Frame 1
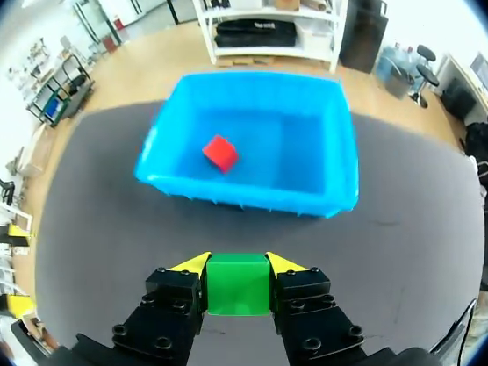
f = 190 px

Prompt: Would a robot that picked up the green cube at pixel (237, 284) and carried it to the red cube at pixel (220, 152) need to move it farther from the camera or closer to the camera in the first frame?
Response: farther

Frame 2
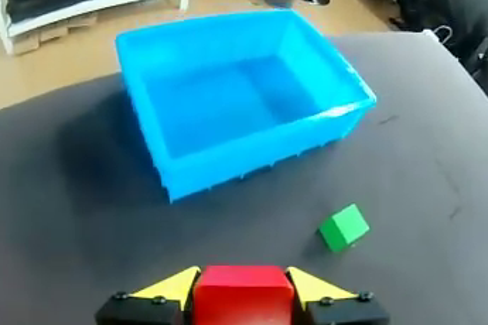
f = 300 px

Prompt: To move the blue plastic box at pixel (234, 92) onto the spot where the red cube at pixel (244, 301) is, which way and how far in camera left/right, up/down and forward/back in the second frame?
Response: 1.0 centimeters to the right, then 12.1 centimeters down, then 25.4 centimeters back

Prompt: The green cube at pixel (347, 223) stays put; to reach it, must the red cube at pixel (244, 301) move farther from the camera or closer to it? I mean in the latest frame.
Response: farther

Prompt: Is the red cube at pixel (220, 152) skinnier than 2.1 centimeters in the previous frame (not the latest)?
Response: no

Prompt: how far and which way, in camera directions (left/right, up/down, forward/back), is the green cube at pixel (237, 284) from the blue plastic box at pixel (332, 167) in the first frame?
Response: 10.9 centimeters to the left, then 7.6 centimeters down, then 11.8 centimeters back

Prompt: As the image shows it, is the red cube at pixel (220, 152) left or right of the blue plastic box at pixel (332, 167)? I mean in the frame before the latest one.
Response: left

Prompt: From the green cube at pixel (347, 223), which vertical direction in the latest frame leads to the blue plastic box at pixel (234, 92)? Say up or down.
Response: up

